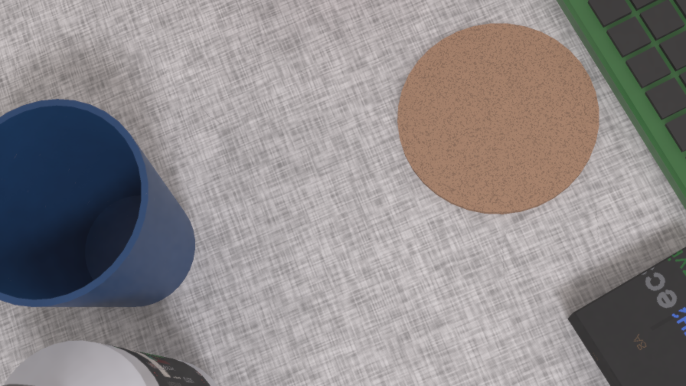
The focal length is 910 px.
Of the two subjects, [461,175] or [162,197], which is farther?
[461,175]

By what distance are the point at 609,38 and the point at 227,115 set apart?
0.679ft

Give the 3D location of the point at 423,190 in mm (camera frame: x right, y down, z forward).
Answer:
(42, -1, 478)

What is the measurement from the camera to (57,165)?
44.2cm

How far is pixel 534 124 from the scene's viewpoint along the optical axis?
18.69 inches

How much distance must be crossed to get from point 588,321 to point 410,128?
136mm

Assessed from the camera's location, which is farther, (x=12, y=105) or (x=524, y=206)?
(x=12, y=105)

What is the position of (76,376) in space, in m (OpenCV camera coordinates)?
(-0.100, 0.069, 0.343)

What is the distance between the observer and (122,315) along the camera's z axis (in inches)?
19.07

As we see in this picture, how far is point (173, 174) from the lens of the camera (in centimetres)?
50.0

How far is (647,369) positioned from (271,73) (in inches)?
9.76

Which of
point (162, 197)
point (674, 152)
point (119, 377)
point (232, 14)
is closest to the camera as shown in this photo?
point (119, 377)

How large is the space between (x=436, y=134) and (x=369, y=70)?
5.3 cm

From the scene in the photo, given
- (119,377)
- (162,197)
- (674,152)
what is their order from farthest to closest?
(674,152)
(162,197)
(119,377)

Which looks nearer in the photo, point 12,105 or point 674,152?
point 674,152

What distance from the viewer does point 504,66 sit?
1.590 feet

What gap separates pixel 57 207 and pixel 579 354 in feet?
0.889

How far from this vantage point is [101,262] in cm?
48.9

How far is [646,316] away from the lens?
16.58 inches

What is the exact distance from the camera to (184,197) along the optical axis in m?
0.496

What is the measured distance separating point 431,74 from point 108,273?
0.681ft

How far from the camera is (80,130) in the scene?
1.373 ft

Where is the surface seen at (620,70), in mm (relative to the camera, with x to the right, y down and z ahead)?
(141, -62, 465)
